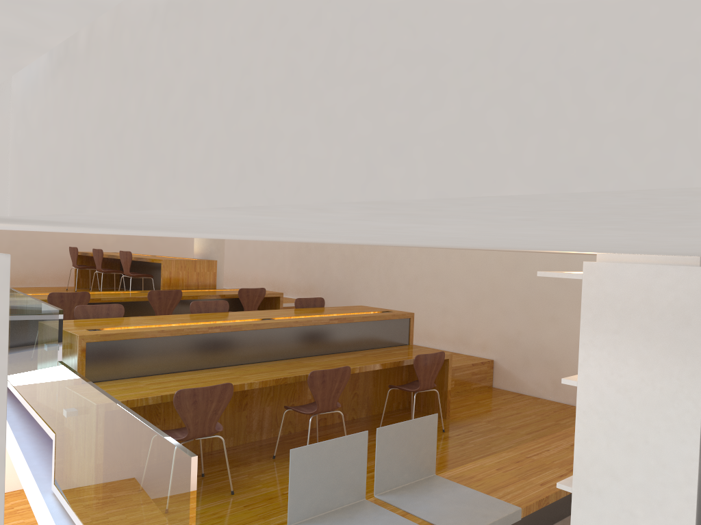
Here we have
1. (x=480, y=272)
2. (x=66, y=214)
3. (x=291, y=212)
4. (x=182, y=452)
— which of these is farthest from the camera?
(x=480, y=272)

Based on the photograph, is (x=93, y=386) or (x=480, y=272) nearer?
(x=93, y=386)

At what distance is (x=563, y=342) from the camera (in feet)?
20.8

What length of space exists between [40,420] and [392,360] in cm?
264

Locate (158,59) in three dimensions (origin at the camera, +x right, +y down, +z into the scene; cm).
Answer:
(-8, -9, 26)

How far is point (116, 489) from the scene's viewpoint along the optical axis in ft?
9.22

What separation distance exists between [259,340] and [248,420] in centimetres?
61

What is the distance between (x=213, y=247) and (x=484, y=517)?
21.1 ft

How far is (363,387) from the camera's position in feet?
18.0

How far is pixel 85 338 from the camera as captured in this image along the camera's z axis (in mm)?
3844

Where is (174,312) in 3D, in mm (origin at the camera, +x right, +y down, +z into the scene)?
(-2201, 622, 7609)

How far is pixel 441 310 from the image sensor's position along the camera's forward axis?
7.52m

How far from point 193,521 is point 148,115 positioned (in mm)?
2240

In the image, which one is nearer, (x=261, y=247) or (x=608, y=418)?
(x=608, y=418)

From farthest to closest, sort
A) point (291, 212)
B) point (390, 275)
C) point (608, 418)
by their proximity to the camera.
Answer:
point (390, 275) > point (608, 418) > point (291, 212)

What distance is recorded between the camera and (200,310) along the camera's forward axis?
5382mm

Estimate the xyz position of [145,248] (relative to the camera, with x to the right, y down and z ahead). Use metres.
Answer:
(-3.77, -0.26, 11.16)

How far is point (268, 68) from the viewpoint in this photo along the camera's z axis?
0.20 metres

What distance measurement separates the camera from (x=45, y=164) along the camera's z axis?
0.37m

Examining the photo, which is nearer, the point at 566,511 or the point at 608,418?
the point at 608,418

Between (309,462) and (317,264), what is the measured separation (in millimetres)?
6704

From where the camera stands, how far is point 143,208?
266 millimetres

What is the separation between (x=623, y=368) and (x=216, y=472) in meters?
3.05
